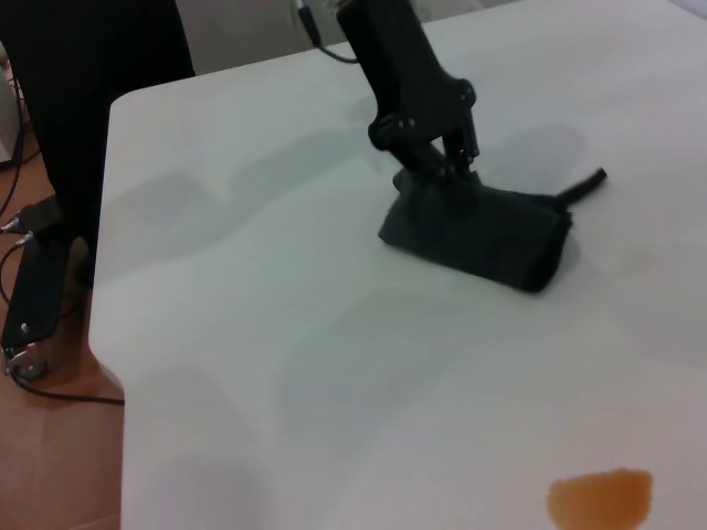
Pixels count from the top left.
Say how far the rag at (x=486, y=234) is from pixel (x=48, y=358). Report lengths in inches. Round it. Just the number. 49
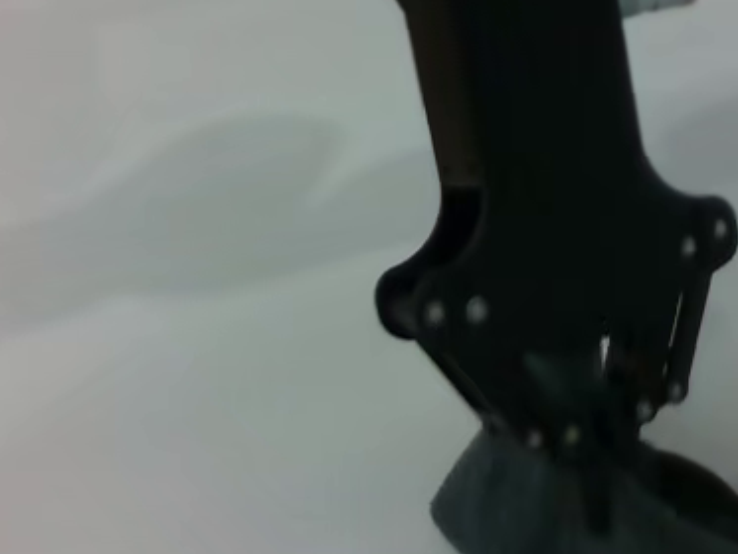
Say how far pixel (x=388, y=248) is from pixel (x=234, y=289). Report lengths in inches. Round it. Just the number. 2
